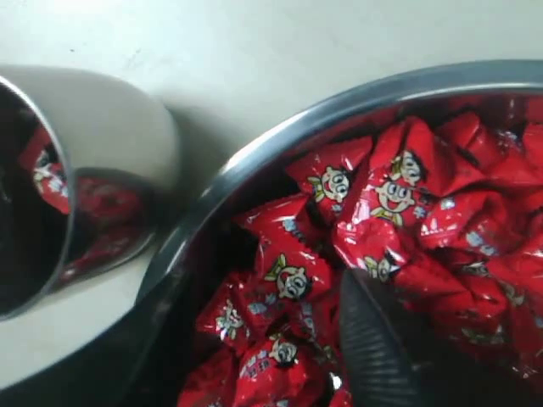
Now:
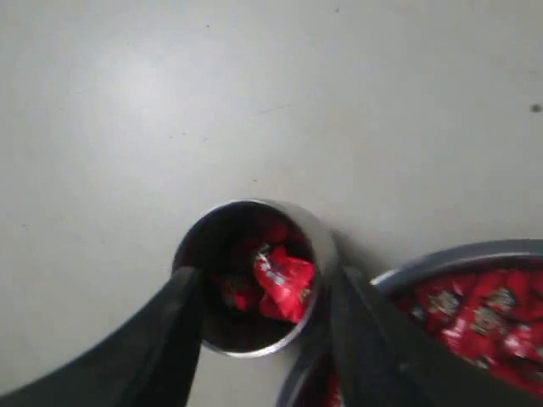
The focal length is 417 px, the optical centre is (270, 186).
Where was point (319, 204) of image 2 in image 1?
[161, 69]
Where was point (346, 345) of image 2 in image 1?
on the gripper
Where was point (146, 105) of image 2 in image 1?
out of view
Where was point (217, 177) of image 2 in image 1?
[21, 52]
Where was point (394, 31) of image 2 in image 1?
out of view
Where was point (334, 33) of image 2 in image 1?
out of view
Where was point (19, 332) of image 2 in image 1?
out of view
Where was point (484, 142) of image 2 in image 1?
out of view
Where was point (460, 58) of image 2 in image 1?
out of view
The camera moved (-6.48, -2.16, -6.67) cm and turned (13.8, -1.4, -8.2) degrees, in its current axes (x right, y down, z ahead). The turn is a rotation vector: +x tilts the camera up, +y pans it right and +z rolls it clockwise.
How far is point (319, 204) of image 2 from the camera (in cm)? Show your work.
In image 1: (161, 69)
Lens distortion: small
With the camera's turn undone = (161, 69) rotated by (-13.8, 1.4, 8.2) degrees = (186, 160)
Parallax in x = 186 - 319 = -133 px
Pixels from centre = 186 - 270 = -84 px
Depth = (focal length · move right - pixels from centre · move ahead) / parallax = (417 · (-6.48) - (-84) · (-6.67)) / (-133) = (-2702.16 - 560.28) / (-133) = -3262.44 / (-133) = 24.5 cm
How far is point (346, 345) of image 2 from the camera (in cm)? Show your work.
In image 1: it moves with the camera, so can't triangulate
Depth by eye ≈ 10.9 cm
